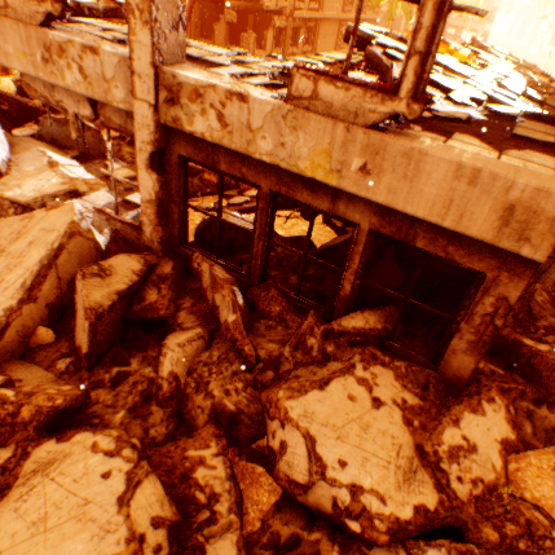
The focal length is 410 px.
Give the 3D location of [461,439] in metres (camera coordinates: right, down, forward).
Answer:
(2.08, 1.83, 4.55)

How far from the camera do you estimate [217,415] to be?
15.7 ft

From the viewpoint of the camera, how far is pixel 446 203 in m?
4.10

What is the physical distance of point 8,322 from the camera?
5.52 metres

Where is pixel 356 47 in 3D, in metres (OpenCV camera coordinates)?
(1.76, -5.08, 9.19)

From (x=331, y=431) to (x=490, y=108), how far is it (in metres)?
5.34

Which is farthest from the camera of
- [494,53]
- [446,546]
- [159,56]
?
[494,53]

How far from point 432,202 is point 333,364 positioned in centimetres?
216

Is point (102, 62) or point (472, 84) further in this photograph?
point (472, 84)

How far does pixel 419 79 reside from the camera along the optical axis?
3.88 m

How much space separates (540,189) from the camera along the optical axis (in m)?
3.62

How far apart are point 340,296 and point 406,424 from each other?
178cm

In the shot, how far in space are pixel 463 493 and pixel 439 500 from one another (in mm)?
331

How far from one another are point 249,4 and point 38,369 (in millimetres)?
31934

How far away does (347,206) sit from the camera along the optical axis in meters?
4.83

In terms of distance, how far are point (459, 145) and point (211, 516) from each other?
445 cm

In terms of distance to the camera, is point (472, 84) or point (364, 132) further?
point (472, 84)

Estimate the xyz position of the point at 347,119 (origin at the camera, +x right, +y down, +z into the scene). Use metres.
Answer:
(0.74, -1.64, 4.33)

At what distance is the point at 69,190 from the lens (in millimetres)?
8230

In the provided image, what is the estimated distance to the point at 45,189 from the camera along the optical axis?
8.23 m

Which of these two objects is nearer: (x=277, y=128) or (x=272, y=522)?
(x=272, y=522)

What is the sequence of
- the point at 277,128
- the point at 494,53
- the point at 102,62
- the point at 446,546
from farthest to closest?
the point at 494,53 → the point at 102,62 → the point at 277,128 → the point at 446,546

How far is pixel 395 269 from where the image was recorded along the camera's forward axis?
6356 mm
